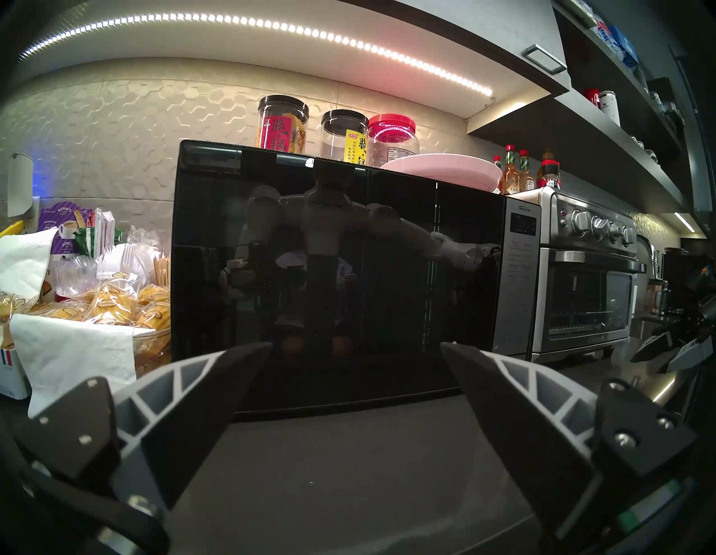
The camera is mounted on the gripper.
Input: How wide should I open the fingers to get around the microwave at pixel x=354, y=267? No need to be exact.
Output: 29 centimeters wide.
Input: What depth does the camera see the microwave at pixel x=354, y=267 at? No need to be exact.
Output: 32 centimeters, roughly.
